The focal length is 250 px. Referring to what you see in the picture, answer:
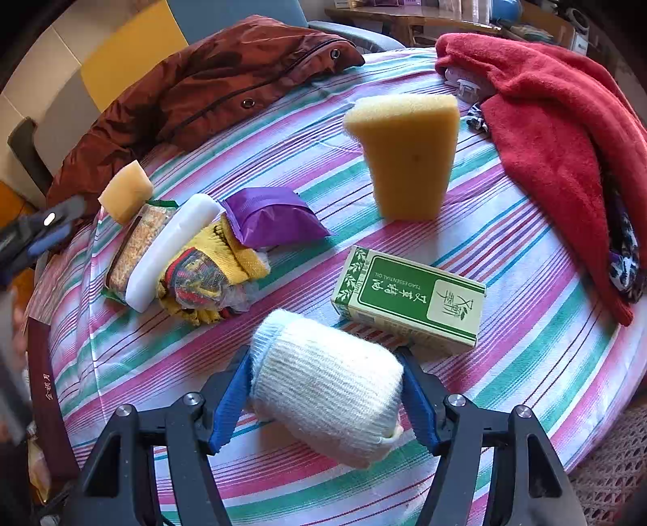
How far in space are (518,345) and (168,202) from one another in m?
0.295

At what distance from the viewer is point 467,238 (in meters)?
0.140

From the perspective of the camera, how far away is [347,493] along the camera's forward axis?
0.325 feet

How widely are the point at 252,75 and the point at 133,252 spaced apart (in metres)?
0.254

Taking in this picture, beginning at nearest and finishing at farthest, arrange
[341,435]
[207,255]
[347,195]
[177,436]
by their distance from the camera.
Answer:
[177,436] → [341,435] → [207,255] → [347,195]

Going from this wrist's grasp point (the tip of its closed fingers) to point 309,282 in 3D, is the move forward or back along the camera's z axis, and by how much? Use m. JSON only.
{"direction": "forward", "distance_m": 0.022}

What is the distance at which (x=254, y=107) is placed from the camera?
0.229 metres

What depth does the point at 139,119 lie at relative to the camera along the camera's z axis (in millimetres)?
227

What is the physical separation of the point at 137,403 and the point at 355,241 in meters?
0.210

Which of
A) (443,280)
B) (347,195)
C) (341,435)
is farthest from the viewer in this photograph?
(347,195)

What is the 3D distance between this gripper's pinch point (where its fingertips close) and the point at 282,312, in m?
0.033

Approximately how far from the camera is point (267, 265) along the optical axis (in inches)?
5.62

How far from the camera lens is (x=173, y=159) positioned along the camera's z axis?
24.7cm

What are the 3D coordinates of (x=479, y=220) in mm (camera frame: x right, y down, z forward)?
(108, -43, 142)

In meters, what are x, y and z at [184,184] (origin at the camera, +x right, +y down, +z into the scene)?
(-0.147, -0.105, 0.221)

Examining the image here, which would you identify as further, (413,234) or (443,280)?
(413,234)

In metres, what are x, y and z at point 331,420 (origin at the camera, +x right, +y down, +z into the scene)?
(0.004, 0.050, 0.082)

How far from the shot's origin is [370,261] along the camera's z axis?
0.116 metres

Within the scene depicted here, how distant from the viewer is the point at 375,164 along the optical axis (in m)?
0.117

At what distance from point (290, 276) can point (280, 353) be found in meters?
0.068

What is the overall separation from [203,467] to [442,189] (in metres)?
0.163

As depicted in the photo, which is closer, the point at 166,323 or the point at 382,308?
the point at 382,308

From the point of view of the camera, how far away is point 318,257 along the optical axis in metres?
0.156

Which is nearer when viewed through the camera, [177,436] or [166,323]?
[177,436]

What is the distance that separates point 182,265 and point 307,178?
0.118m

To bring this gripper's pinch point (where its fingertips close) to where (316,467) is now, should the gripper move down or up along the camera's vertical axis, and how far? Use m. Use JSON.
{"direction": "down", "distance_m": 0.064}

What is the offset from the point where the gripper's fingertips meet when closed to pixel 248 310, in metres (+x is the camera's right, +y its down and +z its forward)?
(-0.048, -0.019, 0.023)
